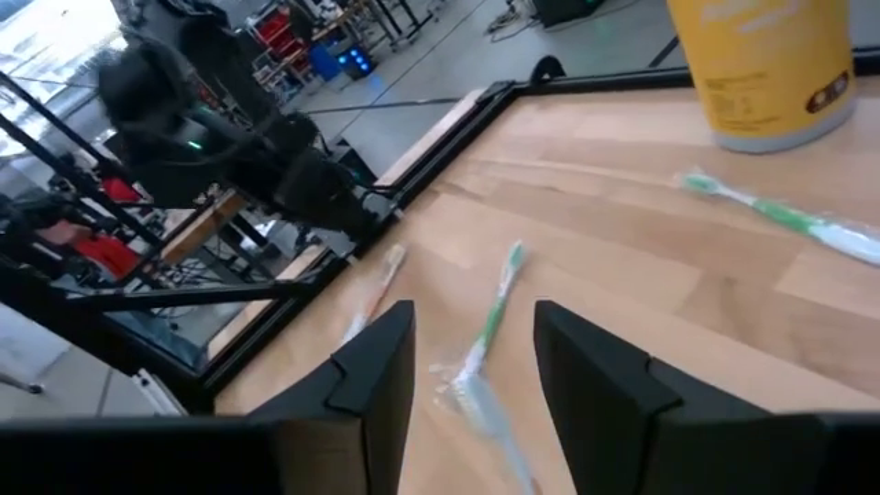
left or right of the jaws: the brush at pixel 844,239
right

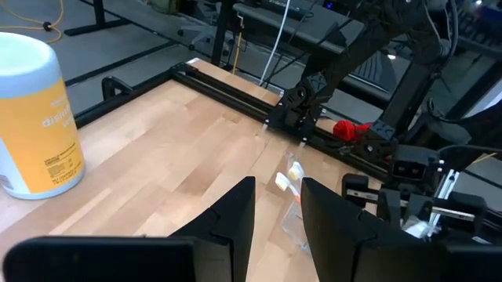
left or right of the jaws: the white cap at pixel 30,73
left

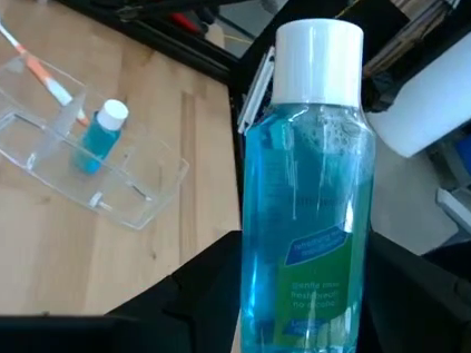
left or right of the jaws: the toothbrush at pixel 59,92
left

